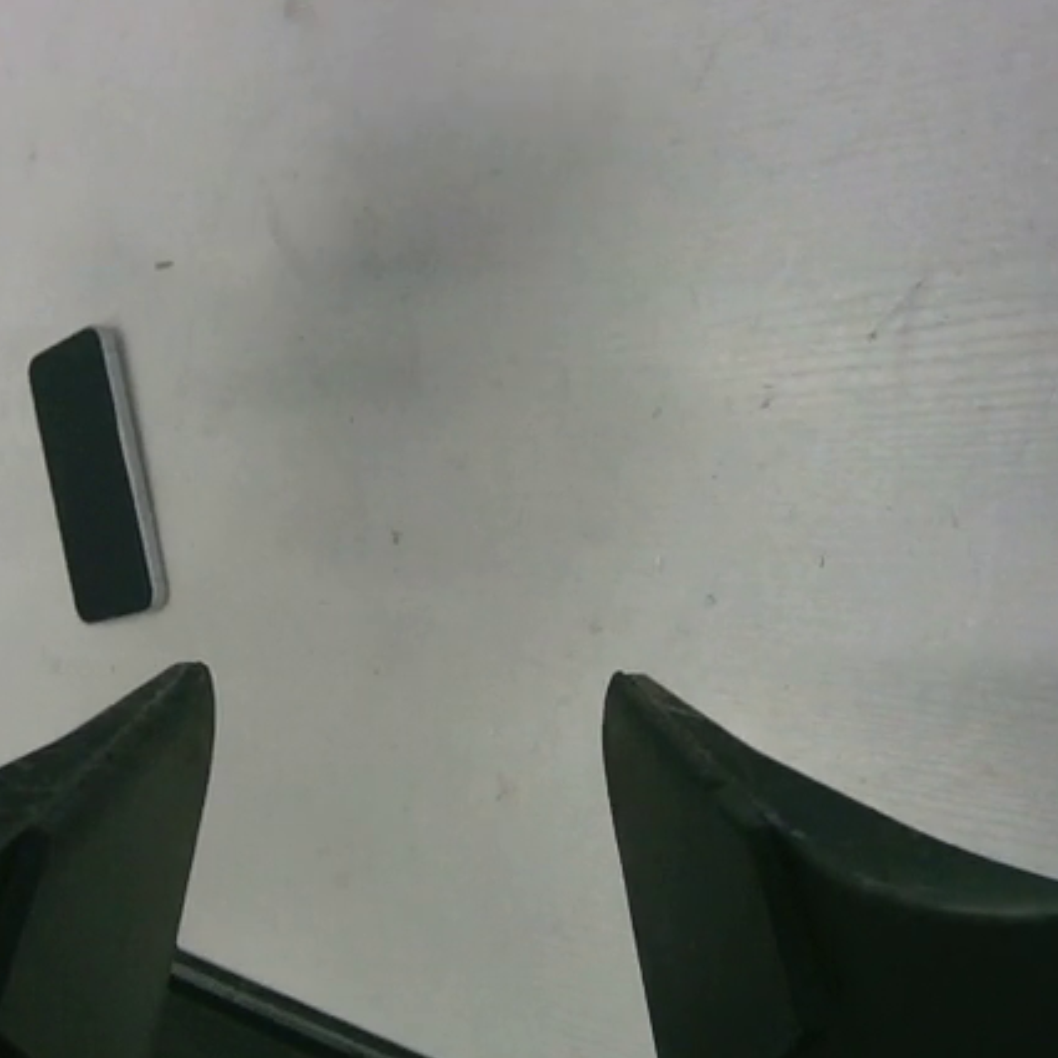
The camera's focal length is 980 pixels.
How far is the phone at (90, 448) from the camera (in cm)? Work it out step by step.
Real size ≈ 14.0 cm
Edges: (69, 339), (124, 613)
Apparent size = √((124 − 69)² + (613 − 339)²) = 279 px
Depth = focal length × real size / apparent size = 980 × 14.0 / 279 = 49.2 cm
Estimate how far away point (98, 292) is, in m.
0.491
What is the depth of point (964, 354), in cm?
27.2
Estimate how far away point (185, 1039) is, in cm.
50.9
